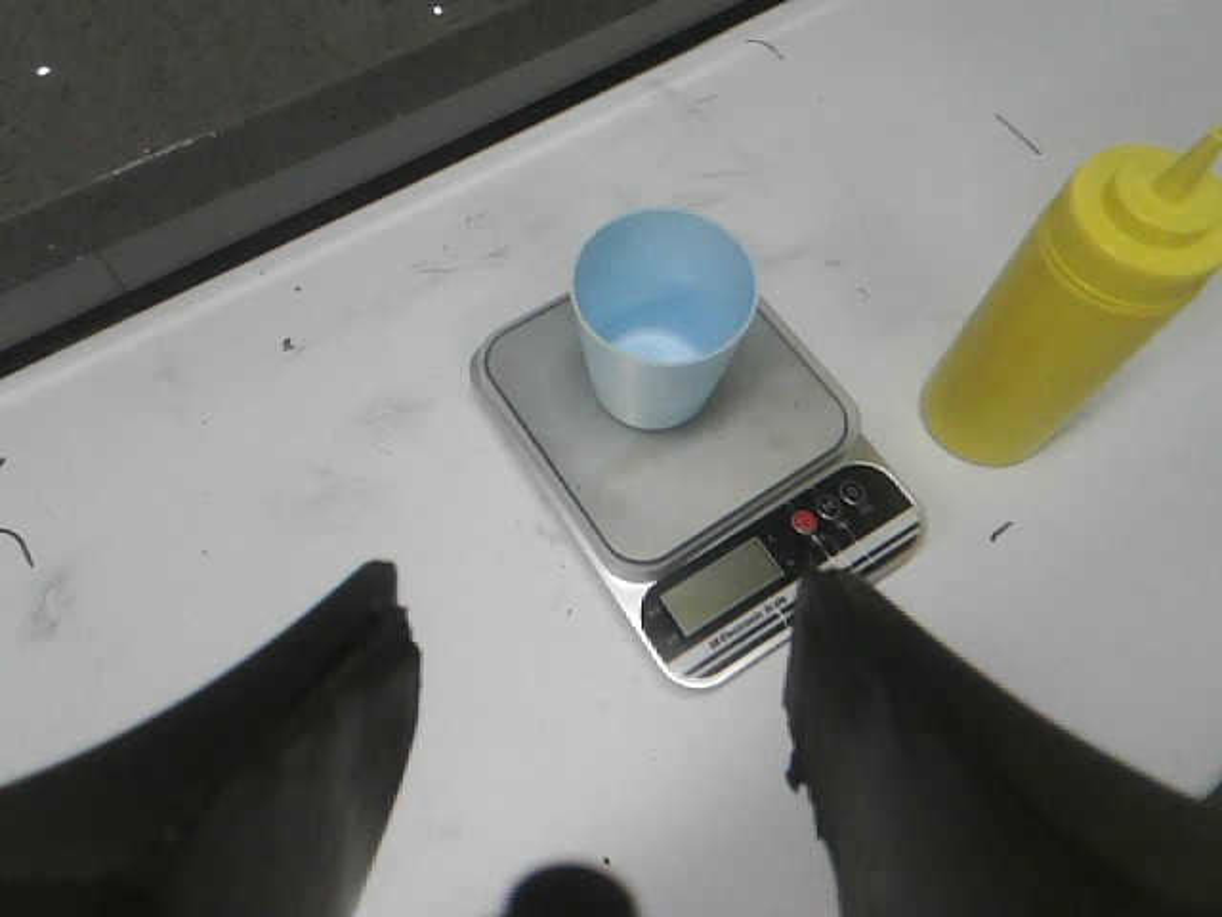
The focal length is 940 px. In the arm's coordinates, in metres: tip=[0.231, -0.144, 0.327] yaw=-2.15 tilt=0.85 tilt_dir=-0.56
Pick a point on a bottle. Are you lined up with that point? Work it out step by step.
Bottle: at (1121, 249)
Going straight down, the gripper lands at: (591, 859)
Error right in the image ≈ 0.179 m
Error up in the image ≈ 0.189 m
Image right, in the arm's axes = (cos(yaw), sin(yaw)) = (cos(-2.15), sin(-2.15)) = (-0.547, -0.837)
Image up, in the arm's axes = (-sin(yaw), cos(yaw)) = (0.837, -0.547)
Move = error right × image right + error up × image up = 0.179 × (-0.547, -0.837) + 0.189 × (0.837, -0.547) = (0.060, -0.253) m
New position = tip + move = (0.231, -0.144) + (0.060, -0.253) = (0.291, -0.397) m
Distance to move = √(0.060² + (-0.253)²) = 0.260 m
Lined up (within 0.02 m)? 0.260 ≥ 0.02, so no
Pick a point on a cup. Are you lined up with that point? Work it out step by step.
Cup: at (663, 281)
Going straight down, the gripper lands at: (591, 859)
Error right in the image ≈ 0.024 m
Error up in the image ≈ 0.221 m
Image right, in the arm's axes = (cos(yaw), sin(yaw)) = (cos(-2.15), sin(-2.15)) = (-0.547, -0.837)
Image up, in the arm's axes = (-sin(yaw), cos(yaw)) = (0.837, -0.547)
Move = error right × image right + error up × image up = 0.024 × (-0.547, -0.837) + 0.221 × (0.837, -0.547) = (0.172, -0.141) m
New position = tip + move = (0.231, -0.144) + (0.172, -0.141) = (0.403, -0.285) m
Distance to move = √(0.172² + (-0.141)²) = 0.222 m
Lined up (within 0.02 m)? 0.222 ≥ 0.02, so no
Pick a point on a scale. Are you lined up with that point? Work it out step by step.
Scale: at (701, 516)
Going straight down, the gripper lands at: (591, 859)
Error right in the image ≈ 0.044 m
Error up in the image ≈ 0.135 m
Image right, in the arm's axes = (cos(yaw), sin(yaw)) = (cos(-2.15), sin(-2.15)) = (-0.547, -0.837)
Image up, in the arm's axes = (-sin(yaw), cos(yaw)) = (0.837, -0.547)
Move = error right × image right + error up × image up = 0.044 × (-0.547, -0.837) + 0.135 × (0.837, -0.547) = (0.089, -0.111) m
New position = tip + move = (0.231, -0.144) + (0.089, -0.111) = (0.320, -0.255) m
Distance to move = √(0.089² + (-0.111)²) = 0.142 m
Lined up (within 0.02 m)? 0.142 ≥ 0.02, so no
